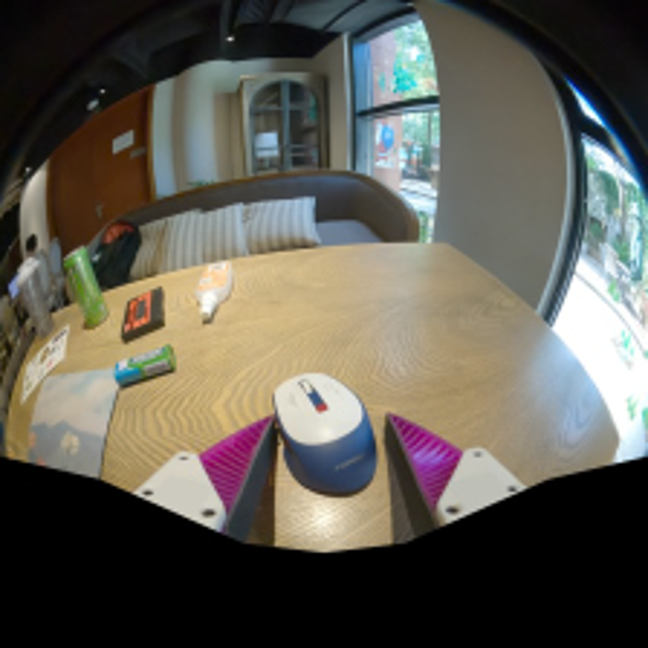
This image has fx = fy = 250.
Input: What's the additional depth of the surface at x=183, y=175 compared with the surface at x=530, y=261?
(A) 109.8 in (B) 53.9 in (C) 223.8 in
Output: (B) 53.9 in
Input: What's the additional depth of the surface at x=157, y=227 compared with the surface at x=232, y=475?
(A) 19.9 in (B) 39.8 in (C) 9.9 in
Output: (B) 39.8 in
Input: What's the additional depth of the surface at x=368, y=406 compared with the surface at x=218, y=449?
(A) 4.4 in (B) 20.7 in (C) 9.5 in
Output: (A) 4.4 in
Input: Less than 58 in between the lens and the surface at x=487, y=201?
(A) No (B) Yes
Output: (B) Yes
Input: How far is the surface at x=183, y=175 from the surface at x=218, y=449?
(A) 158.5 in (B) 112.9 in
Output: (B) 112.9 in
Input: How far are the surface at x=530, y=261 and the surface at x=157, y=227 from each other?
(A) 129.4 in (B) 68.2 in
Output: (B) 68.2 in
